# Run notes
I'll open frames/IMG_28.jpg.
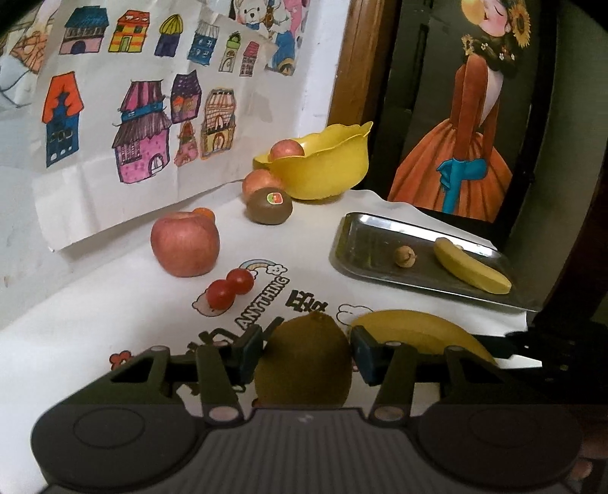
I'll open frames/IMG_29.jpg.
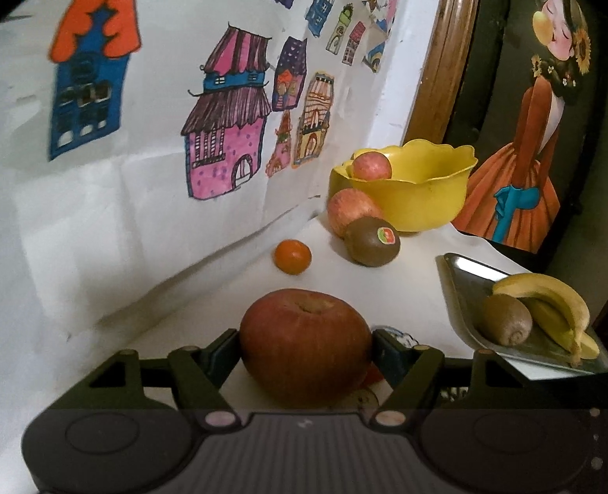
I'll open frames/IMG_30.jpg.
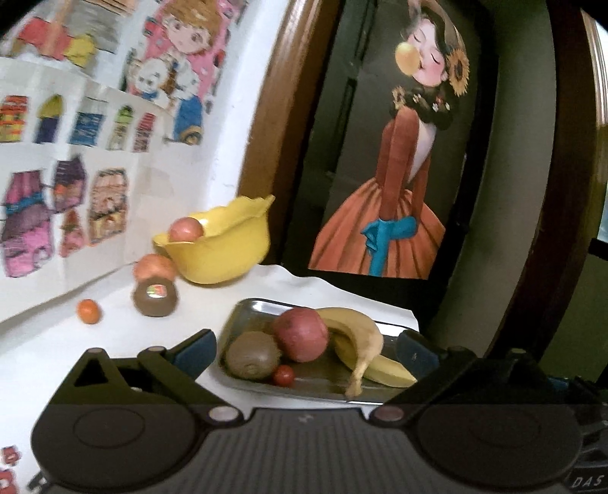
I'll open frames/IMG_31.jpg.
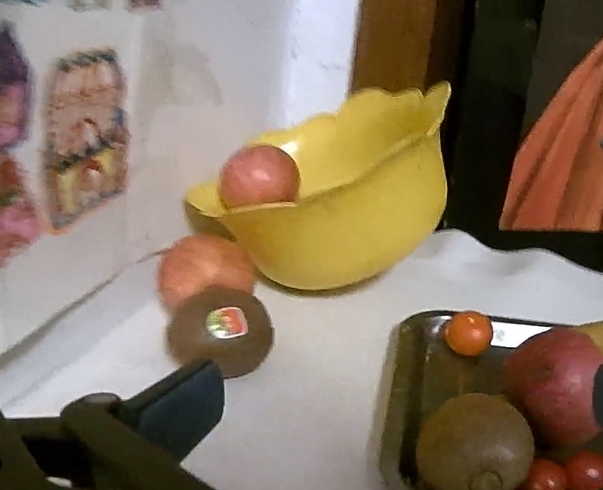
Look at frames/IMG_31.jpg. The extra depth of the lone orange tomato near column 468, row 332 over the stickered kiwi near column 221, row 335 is 54 millimeters.
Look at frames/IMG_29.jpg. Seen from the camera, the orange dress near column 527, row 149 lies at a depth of 720 millimeters.
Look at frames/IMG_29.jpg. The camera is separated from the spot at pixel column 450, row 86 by 465 millimeters.
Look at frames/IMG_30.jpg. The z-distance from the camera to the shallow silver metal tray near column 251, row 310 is 431 millimeters.
